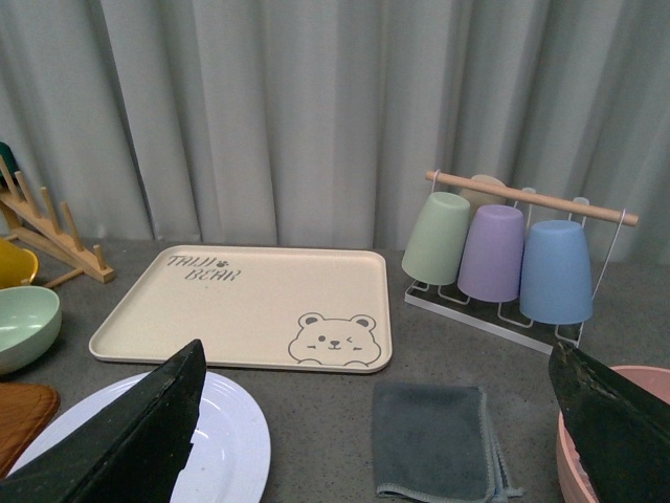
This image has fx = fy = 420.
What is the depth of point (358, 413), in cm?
44.6
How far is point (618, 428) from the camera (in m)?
0.079
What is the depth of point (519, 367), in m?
0.509
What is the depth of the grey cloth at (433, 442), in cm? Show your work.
Actual size ≈ 12.3 cm
Edges: (373, 442), (497, 442)
Apparent size = 497 - 373 = 124 px
Depth = focal length * actual size / apparent size = 420 * 12.3 / 124 = 41.7 cm
